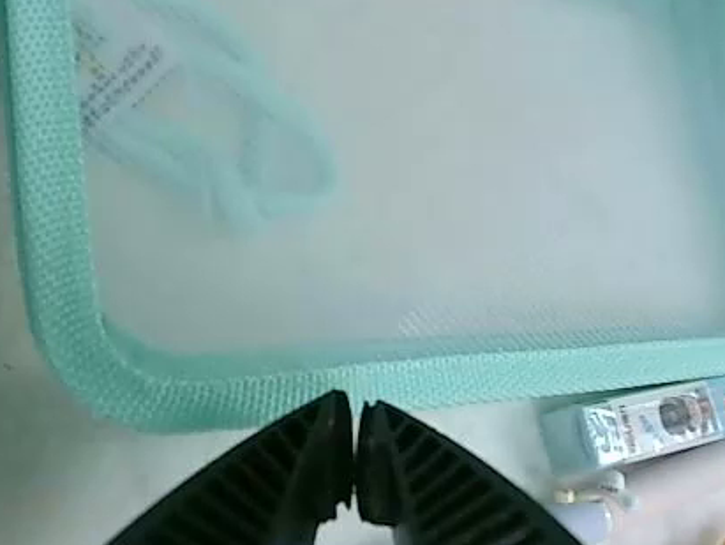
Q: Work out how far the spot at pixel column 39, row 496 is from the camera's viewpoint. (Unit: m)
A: 0.142
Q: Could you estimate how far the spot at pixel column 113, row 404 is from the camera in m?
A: 0.124
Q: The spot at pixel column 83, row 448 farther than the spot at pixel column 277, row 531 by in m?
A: 0.049
